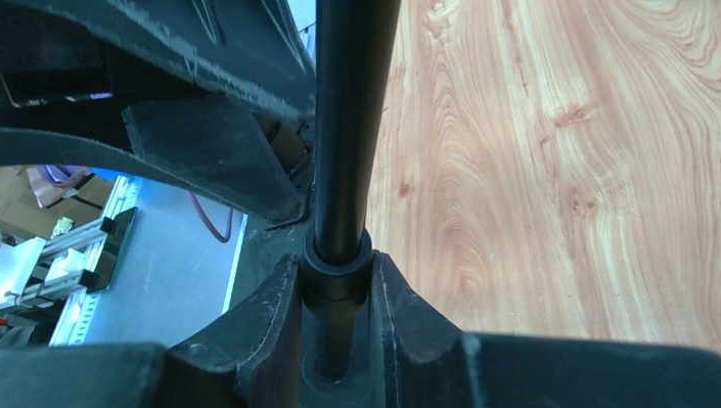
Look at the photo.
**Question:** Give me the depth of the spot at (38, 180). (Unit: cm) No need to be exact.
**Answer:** 300 cm

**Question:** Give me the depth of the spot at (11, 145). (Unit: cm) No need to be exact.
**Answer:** 15 cm

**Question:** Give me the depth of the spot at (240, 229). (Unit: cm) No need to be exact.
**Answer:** 59 cm

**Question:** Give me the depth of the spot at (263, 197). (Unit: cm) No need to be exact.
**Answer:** 15 cm

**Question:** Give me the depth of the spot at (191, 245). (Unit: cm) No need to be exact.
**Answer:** 64 cm

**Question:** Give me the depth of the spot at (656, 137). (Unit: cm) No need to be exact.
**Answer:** 35 cm

